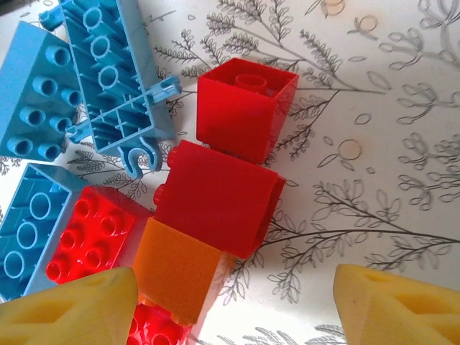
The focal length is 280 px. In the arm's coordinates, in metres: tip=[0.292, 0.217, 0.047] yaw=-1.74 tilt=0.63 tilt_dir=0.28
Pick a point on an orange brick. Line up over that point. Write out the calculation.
Orange brick: at (176, 269)
Going straight down, the gripper lands at: (257, 260)
Offset right in the picture ≈ -0.023 m
Offset up in the picture ≈ 0.002 m
Picture right, in the arm's axes = (cos(yaw), sin(yaw)) = (cos(-1.74), sin(-1.74)) = (-0.168, -0.986)
Picture up, in the arm's axes = (-sin(yaw), cos(yaw)) = (0.986, -0.168)
Move = offset right · picture right + offset up · picture up = -0.023 · (-0.168, -0.986) + 0.002 · (0.986, -0.168) = (0.006, 0.022) m
New position = tip + move = (0.292, 0.217) + (0.006, 0.022) = (0.298, 0.239) m
Distance to move = √(0.006² + 0.022²) = 0.023 m
Lined up to begin with (within 0.02 m)? 0.023 ≥ 0.02, so no
